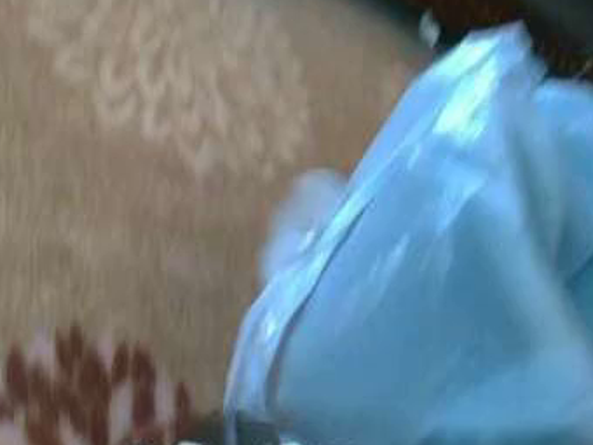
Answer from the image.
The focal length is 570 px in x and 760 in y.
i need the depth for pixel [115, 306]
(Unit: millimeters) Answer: 428 mm
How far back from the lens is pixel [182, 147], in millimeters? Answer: 582 mm
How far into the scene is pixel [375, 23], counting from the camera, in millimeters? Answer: 1129 mm
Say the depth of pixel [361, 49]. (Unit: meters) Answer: 1.027 m
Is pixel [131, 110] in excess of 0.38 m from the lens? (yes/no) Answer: Yes
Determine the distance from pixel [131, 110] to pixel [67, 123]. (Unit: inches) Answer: 3.2 in
